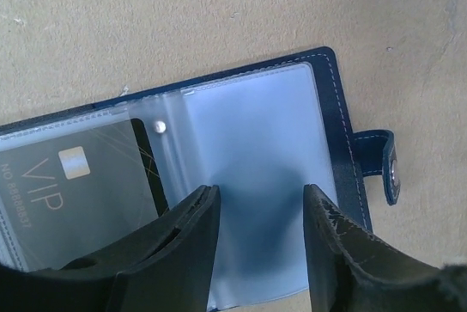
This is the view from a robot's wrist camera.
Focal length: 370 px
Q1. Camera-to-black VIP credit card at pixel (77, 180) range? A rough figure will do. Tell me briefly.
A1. Somewhere near 5 inches.

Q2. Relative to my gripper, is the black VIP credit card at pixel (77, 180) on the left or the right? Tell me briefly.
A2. Should be left.

